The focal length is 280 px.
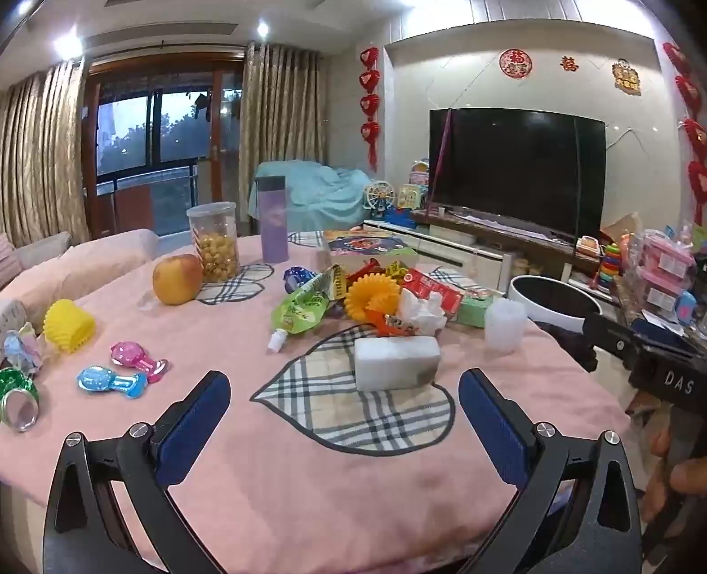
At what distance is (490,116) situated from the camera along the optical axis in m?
1.28

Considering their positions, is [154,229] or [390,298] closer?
[390,298]

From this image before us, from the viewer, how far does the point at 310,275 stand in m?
0.39

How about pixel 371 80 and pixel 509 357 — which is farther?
pixel 371 80

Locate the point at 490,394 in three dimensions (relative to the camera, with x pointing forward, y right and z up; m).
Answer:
(0.082, 0.048, -0.037)

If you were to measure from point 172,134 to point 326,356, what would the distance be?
13.013 ft

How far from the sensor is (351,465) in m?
0.17

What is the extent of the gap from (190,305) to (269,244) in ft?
0.77

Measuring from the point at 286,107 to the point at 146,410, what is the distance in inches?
114.03

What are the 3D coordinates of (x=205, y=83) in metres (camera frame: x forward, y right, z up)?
(2.348, -1.784, 2.534)

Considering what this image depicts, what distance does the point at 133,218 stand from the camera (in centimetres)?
268.8

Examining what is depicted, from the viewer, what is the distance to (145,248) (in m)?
1.32

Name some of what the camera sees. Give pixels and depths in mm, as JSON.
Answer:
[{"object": "apple", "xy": [176, 280], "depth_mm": 364}, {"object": "white foam block", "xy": [394, 363], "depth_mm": 236}, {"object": "purple flask", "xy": [273, 219], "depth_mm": 555}, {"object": "green pouch", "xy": [300, 311], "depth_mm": 317}, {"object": "trash", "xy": [370, 298], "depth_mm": 324}, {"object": "table", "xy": [311, 491], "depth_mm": 148}]

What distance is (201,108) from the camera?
2232mm

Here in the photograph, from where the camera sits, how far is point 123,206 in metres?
2.55

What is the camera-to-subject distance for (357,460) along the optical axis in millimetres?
175

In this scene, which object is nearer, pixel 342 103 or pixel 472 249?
pixel 472 249

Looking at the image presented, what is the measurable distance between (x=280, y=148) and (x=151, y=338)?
2629 millimetres
